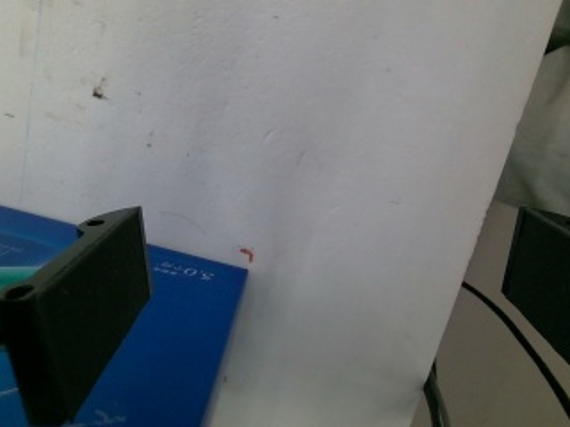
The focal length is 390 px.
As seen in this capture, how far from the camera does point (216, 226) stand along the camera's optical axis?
0.254 meters

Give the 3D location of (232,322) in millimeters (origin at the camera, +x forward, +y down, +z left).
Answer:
(195, 55, 26)

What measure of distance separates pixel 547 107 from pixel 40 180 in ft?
1.357

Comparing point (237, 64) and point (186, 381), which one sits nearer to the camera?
point (186, 381)

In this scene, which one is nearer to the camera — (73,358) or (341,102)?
(73,358)

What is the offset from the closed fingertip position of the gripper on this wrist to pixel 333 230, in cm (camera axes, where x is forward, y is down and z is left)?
(14.0, 0.4, -2.0)

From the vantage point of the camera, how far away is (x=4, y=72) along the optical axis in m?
0.236

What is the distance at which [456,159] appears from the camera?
24.3 centimetres

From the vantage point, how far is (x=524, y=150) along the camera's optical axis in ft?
1.132

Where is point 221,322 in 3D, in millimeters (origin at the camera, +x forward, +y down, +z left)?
(192, 54, 31)

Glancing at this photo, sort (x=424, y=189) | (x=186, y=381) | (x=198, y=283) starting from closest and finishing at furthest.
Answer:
(x=186, y=381), (x=198, y=283), (x=424, y=189)

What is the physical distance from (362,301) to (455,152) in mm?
115

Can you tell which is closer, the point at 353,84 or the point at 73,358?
the point at 73,358

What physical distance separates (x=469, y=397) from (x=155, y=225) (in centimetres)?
109.0

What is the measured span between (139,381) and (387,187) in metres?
0.177

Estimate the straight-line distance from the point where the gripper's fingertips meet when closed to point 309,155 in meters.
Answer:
0.138

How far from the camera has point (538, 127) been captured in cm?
34.1

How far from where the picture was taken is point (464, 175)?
0.803ft

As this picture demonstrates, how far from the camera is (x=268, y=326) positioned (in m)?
0.268

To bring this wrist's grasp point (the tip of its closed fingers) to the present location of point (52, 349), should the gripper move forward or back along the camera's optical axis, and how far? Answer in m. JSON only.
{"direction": "back", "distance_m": 0.050}

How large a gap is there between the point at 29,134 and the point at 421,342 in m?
0.293

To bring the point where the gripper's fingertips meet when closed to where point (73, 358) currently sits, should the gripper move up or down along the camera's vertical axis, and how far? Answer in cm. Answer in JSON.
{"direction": "down", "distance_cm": 1.8}

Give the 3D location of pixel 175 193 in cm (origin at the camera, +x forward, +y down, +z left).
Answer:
(25.0, -1.3, 7.0)

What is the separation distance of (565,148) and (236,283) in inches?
12.41

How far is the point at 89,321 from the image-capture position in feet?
0.243

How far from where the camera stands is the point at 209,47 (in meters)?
0.232

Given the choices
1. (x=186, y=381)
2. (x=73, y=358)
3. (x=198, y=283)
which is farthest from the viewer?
(x=198, y=283)
